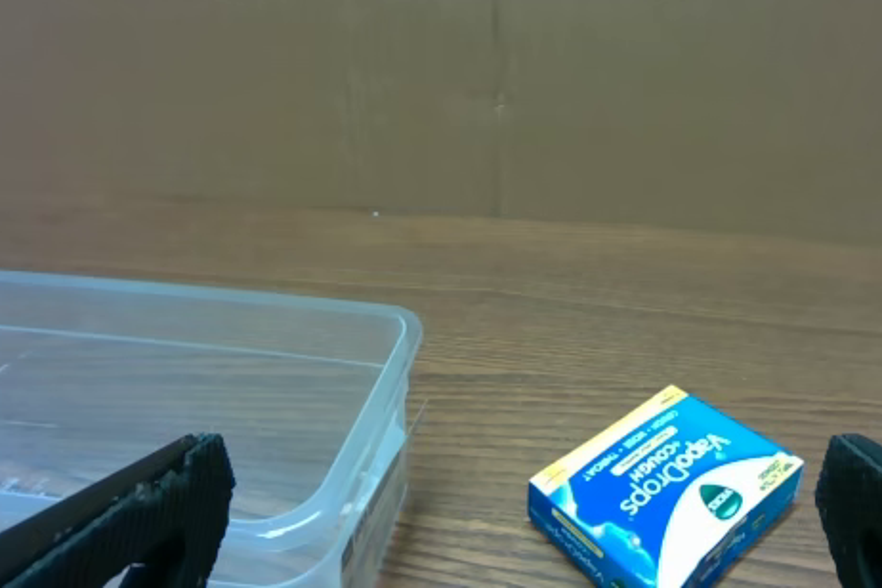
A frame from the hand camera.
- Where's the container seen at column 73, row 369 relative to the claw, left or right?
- Left
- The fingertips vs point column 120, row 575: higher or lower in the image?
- Higher
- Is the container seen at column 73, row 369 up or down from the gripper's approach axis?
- Down
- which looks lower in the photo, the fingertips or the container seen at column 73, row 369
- The fingertips
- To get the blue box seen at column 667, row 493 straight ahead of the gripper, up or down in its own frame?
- Down
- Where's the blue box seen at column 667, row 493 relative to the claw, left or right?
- Right
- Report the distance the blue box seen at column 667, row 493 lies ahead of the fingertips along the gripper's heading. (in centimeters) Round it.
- Approximately 14 centimeters
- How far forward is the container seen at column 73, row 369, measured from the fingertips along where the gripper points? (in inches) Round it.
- Approximately 8 inches
